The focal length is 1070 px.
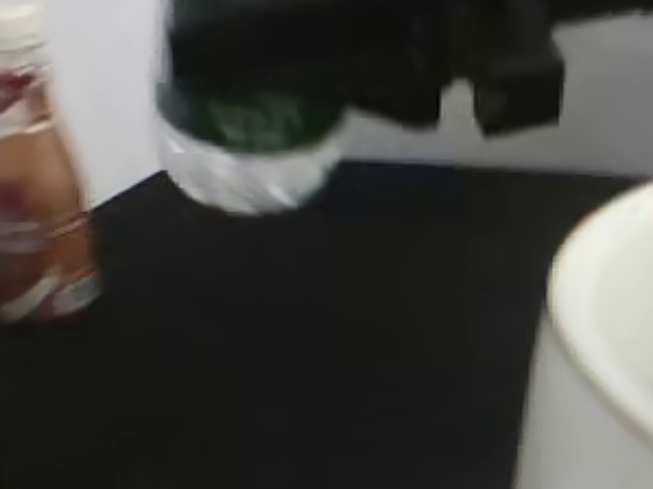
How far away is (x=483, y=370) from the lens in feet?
1.657

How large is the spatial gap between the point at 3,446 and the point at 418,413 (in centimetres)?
18.5

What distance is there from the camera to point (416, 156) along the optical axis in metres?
0.767

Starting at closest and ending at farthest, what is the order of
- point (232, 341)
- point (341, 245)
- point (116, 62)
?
point (232, 341)
point (341, 245)
point (116, 62)

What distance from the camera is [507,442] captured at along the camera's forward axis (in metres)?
0.447

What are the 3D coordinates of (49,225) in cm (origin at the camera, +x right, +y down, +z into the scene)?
(-14.7, -1.0, 56.0)

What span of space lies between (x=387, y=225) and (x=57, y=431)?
27.7 cm

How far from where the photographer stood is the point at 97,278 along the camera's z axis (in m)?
0.627

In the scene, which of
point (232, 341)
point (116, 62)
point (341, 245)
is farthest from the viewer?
point (116, 62)

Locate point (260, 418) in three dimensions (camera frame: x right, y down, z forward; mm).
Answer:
(-29, 77, 475)

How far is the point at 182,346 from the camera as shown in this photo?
0.546 m

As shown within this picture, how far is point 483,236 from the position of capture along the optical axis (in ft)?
2.148

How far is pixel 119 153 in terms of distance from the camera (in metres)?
0.790

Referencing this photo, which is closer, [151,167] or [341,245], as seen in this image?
[341,245]

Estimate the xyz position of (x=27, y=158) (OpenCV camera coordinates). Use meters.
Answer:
(-0.157, -0.046, 0.553)

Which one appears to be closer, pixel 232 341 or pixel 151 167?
pixel 232 341

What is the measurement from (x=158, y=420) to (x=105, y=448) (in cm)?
2.9

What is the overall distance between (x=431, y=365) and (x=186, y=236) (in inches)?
9.38

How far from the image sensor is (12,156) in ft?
1.811

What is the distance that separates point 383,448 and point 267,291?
17.7cm

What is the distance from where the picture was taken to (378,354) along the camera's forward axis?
524 mm

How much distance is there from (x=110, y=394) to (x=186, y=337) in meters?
0.064

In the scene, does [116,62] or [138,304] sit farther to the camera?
[116,62]
